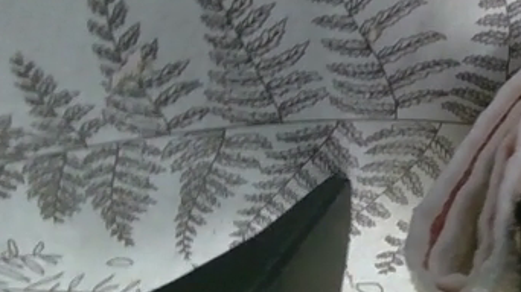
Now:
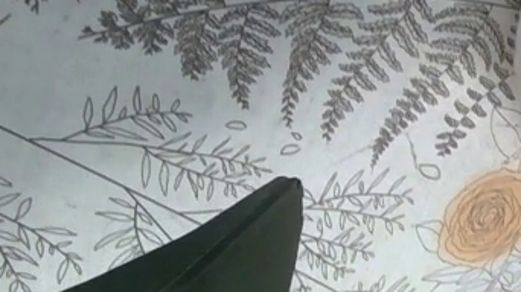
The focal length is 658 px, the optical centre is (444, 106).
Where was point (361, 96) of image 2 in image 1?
hidden
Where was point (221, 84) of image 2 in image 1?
[94, 224]
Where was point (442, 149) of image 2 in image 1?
[384, 268]
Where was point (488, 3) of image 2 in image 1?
[436, 121]
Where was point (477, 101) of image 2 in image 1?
hidden
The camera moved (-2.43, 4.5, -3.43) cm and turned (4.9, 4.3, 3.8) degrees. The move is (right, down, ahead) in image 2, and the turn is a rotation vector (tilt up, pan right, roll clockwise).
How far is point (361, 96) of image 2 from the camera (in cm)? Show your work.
Match in image 1: hidden, so can't triangulate
Estimated depth ≈ 17.7 cm
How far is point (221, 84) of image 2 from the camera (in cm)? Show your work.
Match in image 1: (94, 224)
Lens distortion: small
With the camera's turn undone = (94, 224) rotated by (-4.9, -4.3, -3.8) degrees = (31, 316)
Parallax in y = 316 - 84 = 232 px
Pixels from centre = 316 - 106 = 210 px
Depth = (focal length × move down - pixels from centre × move ahead) / parallax = (658 × 4.5 - 210 × (-3.43)) / 232 = (2961 - (-720.3)) / 232 = 3681.3 / 232 = 15.9 cm
